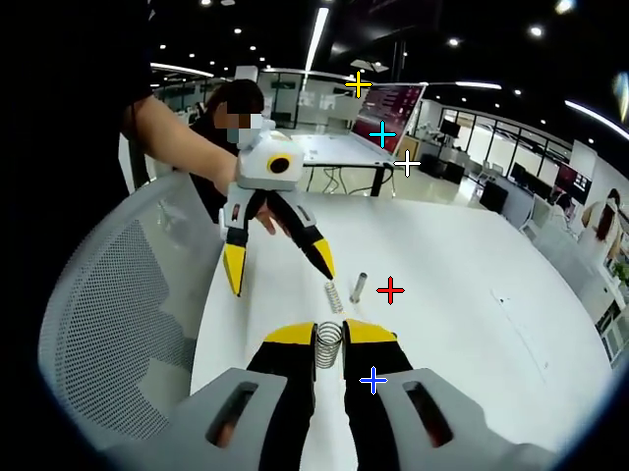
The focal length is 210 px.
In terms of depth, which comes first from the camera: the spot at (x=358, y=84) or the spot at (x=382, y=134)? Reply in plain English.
Should be the spot at (x=382, y=134).

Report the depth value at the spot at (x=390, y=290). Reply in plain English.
That's 346 mm.

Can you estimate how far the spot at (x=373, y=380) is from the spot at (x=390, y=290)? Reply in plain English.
Straight line: 312 mm.

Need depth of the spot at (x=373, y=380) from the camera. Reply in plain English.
Roughly 56 mm from the viewpoint.

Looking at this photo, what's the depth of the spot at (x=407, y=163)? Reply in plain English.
About 4725 mm.

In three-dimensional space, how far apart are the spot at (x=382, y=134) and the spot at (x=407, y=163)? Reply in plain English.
Roughly 4791 mm.

